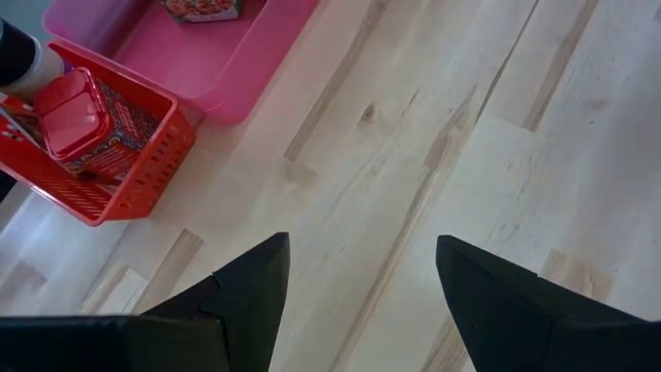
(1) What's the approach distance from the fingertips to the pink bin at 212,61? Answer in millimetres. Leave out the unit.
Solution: 255
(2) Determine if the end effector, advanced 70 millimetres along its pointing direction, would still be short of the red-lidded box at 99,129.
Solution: Yes.
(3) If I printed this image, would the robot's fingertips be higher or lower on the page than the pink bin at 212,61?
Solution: Lower.
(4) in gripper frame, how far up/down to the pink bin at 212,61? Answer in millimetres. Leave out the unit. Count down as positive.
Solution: -62
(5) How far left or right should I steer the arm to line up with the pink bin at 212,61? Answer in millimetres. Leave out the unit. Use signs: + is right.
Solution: -131
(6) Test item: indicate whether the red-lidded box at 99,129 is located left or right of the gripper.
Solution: left
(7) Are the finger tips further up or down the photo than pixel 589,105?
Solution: Down.
